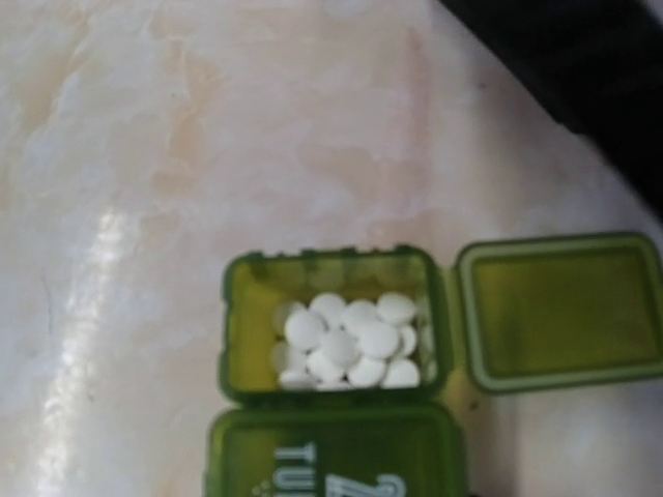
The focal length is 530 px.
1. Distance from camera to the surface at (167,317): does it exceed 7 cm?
Yes
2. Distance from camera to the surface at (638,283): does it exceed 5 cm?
Yes
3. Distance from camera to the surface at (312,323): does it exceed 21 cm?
No
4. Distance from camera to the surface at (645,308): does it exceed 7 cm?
Yes
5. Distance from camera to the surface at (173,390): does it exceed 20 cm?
No
